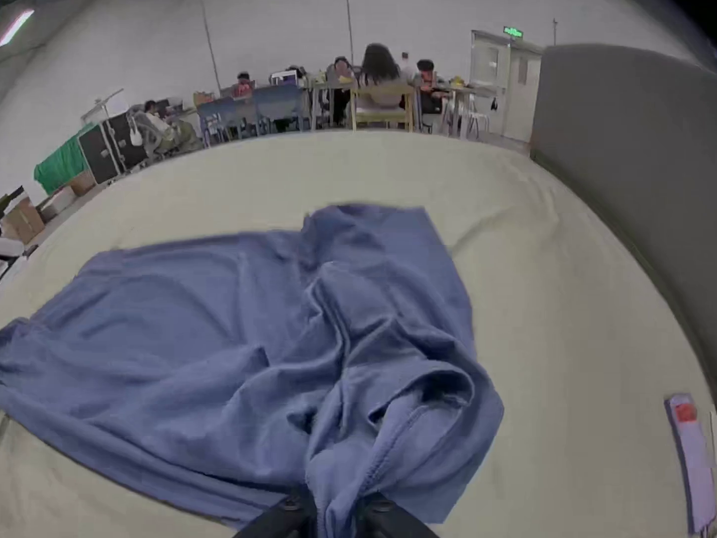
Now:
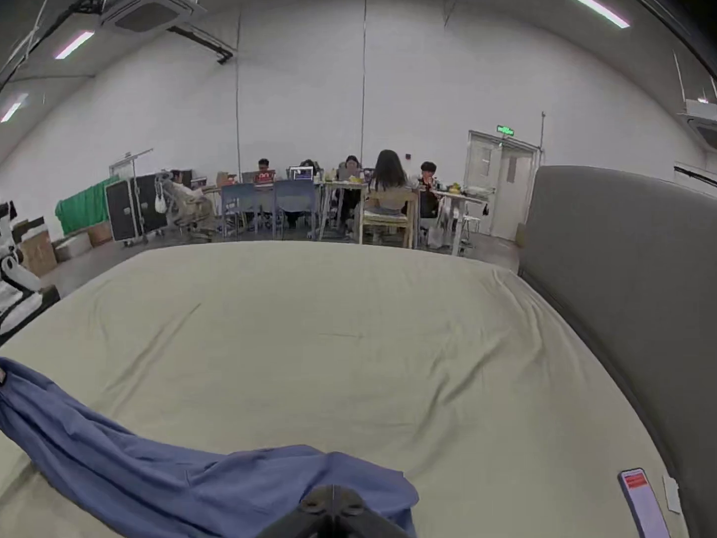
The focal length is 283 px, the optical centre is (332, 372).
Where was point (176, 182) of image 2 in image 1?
[150, 113]
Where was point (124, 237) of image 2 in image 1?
[106, 178]
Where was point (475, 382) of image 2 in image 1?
[469, 252]
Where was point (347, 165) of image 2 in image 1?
[336, 67]
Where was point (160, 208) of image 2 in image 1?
[136, 141]
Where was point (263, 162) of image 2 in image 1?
[243, 76]
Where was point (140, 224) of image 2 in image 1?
[120, 162]
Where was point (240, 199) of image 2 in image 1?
[220, 114]
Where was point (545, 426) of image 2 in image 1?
[570, 316]
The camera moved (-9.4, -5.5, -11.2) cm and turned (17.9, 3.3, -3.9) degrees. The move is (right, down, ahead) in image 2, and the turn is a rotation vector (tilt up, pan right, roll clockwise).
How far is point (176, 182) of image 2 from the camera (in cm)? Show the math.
Same point in image 1: (150, 113)
Lens distortion: too large to triangulate
Depth: about 286.5 cm
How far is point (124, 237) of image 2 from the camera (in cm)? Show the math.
Same point in image 1: (106, 178)
Lens distortion: too large to triangulate
Depth: about 396.7 cm
